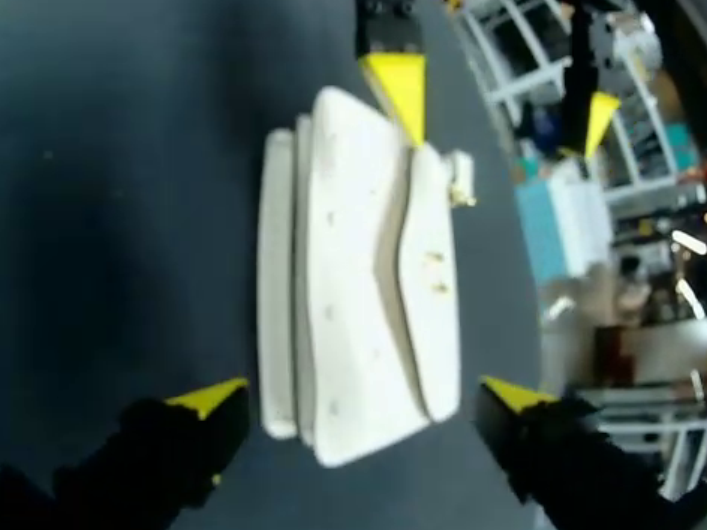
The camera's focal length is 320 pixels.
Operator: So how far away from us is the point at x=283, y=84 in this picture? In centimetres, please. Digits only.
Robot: 21.6
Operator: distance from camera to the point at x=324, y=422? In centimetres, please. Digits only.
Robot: 13.5
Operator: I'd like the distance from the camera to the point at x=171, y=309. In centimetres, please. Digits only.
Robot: 15.1
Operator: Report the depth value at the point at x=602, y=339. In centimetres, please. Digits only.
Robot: 277.3
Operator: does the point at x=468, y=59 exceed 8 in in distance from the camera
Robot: Yes.
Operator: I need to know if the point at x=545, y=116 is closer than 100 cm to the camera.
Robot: No.
